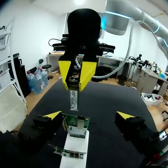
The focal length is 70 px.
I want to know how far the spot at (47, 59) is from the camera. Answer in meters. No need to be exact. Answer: 2.42 m.
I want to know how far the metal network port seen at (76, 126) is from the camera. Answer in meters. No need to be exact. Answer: 0.16 m.
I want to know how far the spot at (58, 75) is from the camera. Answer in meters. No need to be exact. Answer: 2.50 m.
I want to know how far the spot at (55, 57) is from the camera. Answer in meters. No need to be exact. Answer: 2.87 m.
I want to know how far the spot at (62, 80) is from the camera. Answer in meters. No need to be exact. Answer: 0.59 m.
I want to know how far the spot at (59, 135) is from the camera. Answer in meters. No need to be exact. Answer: 0.22 m.
